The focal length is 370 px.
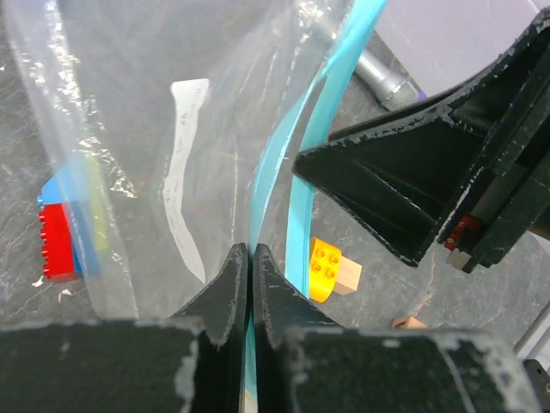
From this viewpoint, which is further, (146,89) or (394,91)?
(394,91)

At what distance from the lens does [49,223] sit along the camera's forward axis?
0.31 m

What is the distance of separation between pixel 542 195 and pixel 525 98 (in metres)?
0.03

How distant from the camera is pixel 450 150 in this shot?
14.9 centimetres

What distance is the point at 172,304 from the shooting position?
0.35 metres

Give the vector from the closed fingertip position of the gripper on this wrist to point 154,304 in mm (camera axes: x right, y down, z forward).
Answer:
(-105, 73, 195)

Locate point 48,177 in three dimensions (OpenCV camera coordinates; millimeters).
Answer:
(-221, -28, 350)

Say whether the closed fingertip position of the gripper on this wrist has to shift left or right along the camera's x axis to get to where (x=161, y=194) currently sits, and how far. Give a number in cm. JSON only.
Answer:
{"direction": "left", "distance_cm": 11.1}

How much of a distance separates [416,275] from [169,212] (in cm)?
30.9

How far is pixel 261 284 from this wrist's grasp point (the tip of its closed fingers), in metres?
0.05

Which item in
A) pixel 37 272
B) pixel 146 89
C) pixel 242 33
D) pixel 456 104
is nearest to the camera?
pixel 456 104

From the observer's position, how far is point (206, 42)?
19.24 inches

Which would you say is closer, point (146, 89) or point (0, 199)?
point (0, 199)

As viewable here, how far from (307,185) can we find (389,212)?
48mm

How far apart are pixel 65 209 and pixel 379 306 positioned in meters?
0.34

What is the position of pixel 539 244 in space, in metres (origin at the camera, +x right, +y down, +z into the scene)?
(0.400, 0.058, 0.579)

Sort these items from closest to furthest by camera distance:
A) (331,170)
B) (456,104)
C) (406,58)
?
(456,104) → (331,170) → (406,58)

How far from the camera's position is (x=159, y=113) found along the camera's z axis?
42.2 centimetres

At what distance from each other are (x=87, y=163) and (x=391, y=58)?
19.78 inches

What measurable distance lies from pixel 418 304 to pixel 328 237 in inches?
5.44

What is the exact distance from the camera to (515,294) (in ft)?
1.71

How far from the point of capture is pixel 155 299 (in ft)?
1.14

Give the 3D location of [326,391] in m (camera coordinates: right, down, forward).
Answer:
(0.004, 0.015, 0.030)

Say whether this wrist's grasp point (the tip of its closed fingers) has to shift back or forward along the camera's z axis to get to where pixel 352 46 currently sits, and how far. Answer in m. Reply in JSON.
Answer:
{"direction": "forward", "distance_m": 0.027}

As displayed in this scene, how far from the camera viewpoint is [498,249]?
14.4 cm

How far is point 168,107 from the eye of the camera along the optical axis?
42.9 centimetres

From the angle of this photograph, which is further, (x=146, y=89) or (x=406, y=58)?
(x=406, y=58)
